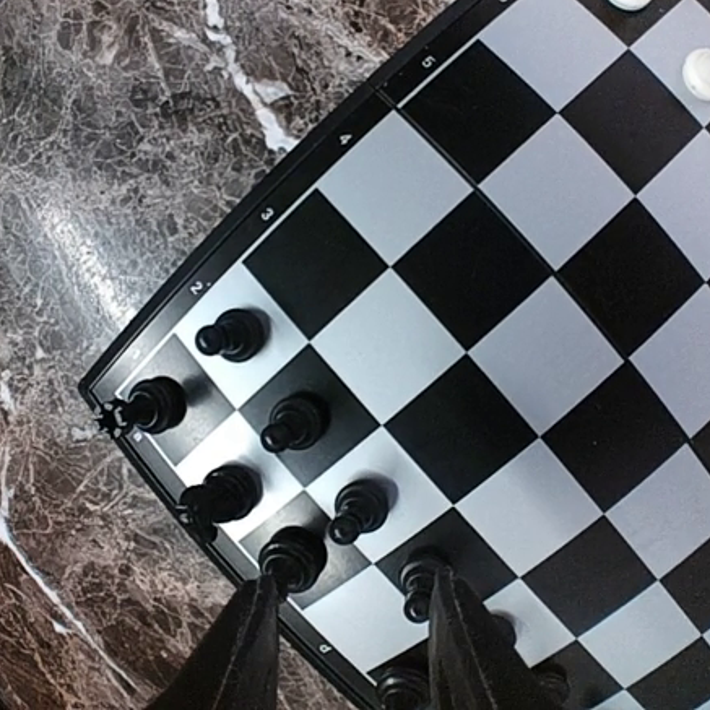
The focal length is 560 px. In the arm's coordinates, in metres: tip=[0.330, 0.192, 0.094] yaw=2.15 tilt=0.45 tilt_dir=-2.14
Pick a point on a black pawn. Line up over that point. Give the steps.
Black pawn: at (361, 502)
Going straight down, the gripper lands at: (397, 492)
Error right in the image ~ -0.009 m
Error up in the image ~ 0.000 m
Image right, in the arm's axes = (cos(yaw), sin(yaw)) = (cos(2.15), sin(2.15)) = (-0.547, 0.837)
Image up, in the arm's axes = (-sin(yaw), cos(yaw)) = (-0.837, -0.547)
Move = error right * image right + error up * image up = -0.009 * (-0.547, 0.837) + 0.000 * (-0.837, -0.547) = (0.005, -0.008) m
Goal = tip + move = (0.330, 0.192) + (0.005, -0.008) = (0.335, 0.184) m
Length of the move = sqrt(0.005**2 + (-0.008)**2) = 0.009 m
Already lined up (within 0.02 m)? 0.009 < 0.02, so yes
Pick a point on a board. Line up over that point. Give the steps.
Board: at (567, 319)
Going straight down, the gripper lands at: (397, 492)
Error right in the image ~ 0.046 m
Error up in the image ~ 0.051 m
Image right, in the arm's axes = (cos(yaw), sin(yaw)) = (cos(2.15), sin(2.15)) = (-0.547, 0.837)
Image up, in the arm's axes = (-sin(yaw), cos(yaw)) = (-0.837, -0.547)
Move = error right * image right + error up * image up = 0.046 * (-0.547, 0.837) + 0.051 * (-0.837, -0.547) = (-0.068, 0.011) m
Goal = tip + move = (0.330, 0.192) + (-0.068, 0.011) = (0.262, 0.203) m
Length of the move = sqrt((-0.068)**2 + 0.011**2) = 0.069 m
Already lined up (within 0.02 m)? 0.069 >= 0.02, so no
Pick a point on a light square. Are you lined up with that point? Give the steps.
Light square: at (387, 345)
Going straight down, the gripper lands at: (397, 492)
Error right in the image ~ -0.003 m
Error up in the image ~ 0.043 m
Image right, in the arm's axes = (cos(yaw), sin(yaw)) = (cos(2.15), sin(2.15)) = (-0.547, 0.837)
Image up, in the arm's axes = (-sin(yaw), cos(yaw)) = (-0.837, -0.547)
Move = error right * image right + error up * image up = -0.003 * (-0.547, 0.837) + 0.043 * (-0.837, -0.547) = (-0.034, -0.026) m
Goal = tip + move = (0.330, 0.192) + (-0.034, -0.026) = (0.296, 0.166) m
Length of the move = sqrt((-0.034)**2 + (-0.026)**2) = 0.043 m
Lined up (within 0.02 m)? 0.043 >= 0.02, so no
